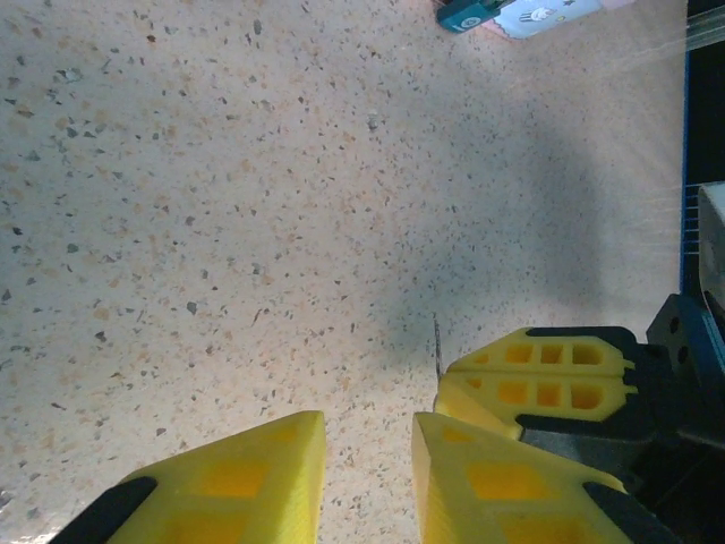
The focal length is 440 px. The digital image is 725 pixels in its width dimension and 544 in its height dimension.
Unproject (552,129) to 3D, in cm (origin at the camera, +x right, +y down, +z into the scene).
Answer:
(14.7, -11.0, 34.1)

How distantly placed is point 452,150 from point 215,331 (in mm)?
165

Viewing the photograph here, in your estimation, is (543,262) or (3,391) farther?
(543,262)

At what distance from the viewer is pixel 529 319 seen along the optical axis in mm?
314

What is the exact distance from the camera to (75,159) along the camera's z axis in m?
0.123

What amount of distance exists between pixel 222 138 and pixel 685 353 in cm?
18.2

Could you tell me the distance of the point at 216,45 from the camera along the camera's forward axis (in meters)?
0.152

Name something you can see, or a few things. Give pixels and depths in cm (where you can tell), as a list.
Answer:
- key (436, 346): 23.8 cm
- tin (544, 11)
- teal padlock (465, 14)

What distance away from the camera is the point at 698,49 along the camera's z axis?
28.76 inches

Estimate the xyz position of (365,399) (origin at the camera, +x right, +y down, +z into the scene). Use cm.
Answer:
(0.1, 5.8, 20.1)

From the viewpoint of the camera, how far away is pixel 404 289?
22.0cm

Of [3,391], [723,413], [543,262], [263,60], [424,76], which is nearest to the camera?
[3,391]

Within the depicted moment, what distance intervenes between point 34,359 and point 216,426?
0.060m

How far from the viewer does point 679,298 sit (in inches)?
6.75

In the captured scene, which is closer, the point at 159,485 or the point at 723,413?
the point at 159,485

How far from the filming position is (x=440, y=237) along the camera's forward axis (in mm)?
240

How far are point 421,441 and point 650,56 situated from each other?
0.649m

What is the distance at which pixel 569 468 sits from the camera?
0.217 ft
